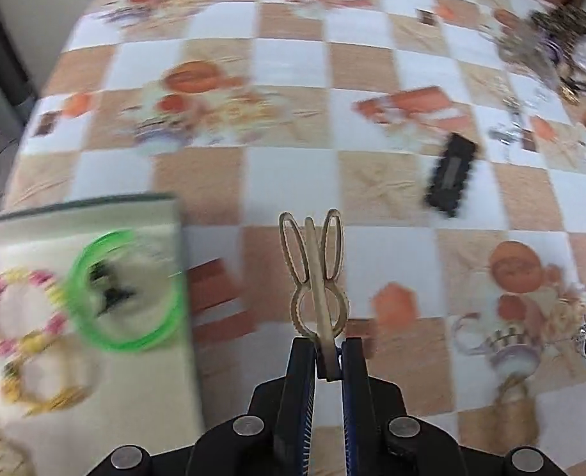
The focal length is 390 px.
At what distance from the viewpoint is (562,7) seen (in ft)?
1.237

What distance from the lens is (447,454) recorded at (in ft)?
0.216

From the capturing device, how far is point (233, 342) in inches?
9.01

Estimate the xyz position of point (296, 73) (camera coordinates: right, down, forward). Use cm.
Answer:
(0.1, -14.1, 31.8)

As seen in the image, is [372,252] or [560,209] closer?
[372,252]

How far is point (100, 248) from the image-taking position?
0.229 metres

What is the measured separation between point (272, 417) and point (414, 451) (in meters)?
0.034

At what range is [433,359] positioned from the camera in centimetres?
23.1

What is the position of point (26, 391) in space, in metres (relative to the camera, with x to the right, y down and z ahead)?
(-0.171, 0.094, 0.194)

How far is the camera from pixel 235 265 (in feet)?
0.812

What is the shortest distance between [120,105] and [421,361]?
0.300 metres

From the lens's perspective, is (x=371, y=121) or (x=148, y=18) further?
(x=148, y=18)

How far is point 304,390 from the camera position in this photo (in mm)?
91

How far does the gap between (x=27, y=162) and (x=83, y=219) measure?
0.337 ft

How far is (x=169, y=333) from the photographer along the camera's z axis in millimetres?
222

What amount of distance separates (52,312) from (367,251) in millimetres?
214

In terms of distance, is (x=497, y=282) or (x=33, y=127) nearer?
(x=497, y=282)

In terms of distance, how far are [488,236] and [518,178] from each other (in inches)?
2.82

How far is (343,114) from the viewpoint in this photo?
0.303 meters

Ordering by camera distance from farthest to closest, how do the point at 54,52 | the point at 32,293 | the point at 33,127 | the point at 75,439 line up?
1. the point at 54,52
2. the point at 33,127
3. the point at 32,293
4. the point at 75,439

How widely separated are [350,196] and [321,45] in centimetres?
16.3

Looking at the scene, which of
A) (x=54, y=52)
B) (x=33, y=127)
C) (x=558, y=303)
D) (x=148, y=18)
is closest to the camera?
(x=558, y=303)

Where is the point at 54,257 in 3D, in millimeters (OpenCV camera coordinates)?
(-165, 12, 235)
